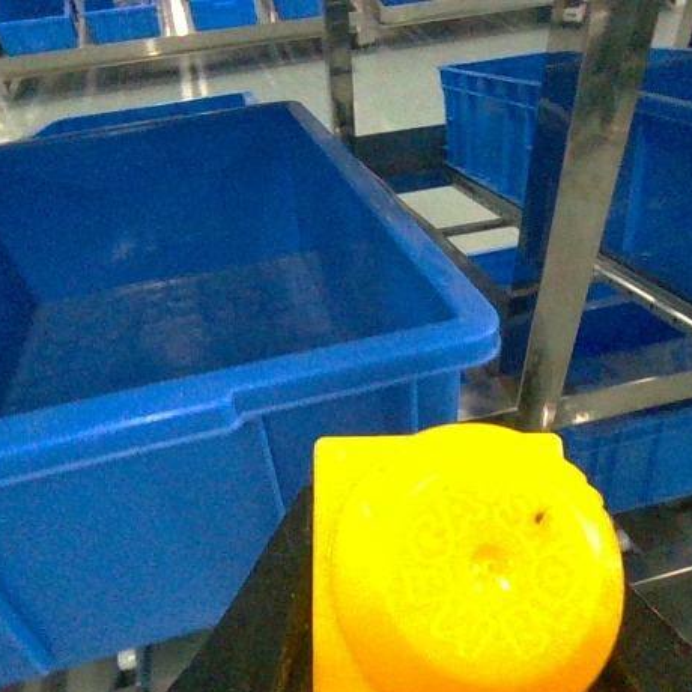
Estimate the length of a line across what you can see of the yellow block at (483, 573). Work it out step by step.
Actual size ≈ 3.5 cm
Endpoints: (315, 573), (622, 573)
Size in pixels = 622 - 315 = 307 px
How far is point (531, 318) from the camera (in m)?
0.415
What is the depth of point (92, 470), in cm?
22.7
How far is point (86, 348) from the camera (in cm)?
59.4
